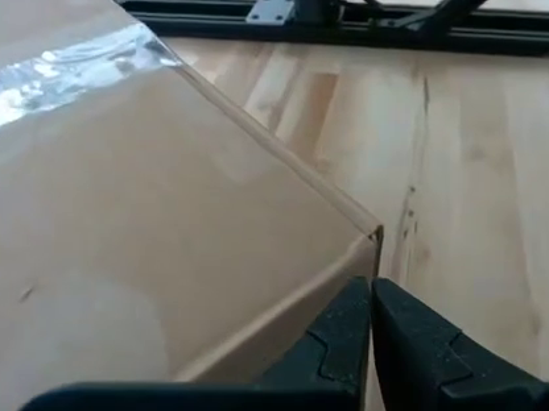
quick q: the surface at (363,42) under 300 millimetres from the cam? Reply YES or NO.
NO
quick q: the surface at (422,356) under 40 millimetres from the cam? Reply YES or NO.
NO
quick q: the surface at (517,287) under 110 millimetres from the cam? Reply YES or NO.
NO
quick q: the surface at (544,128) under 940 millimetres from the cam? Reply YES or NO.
YES
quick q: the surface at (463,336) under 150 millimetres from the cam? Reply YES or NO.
YES
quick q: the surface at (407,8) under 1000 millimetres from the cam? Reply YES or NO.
YES
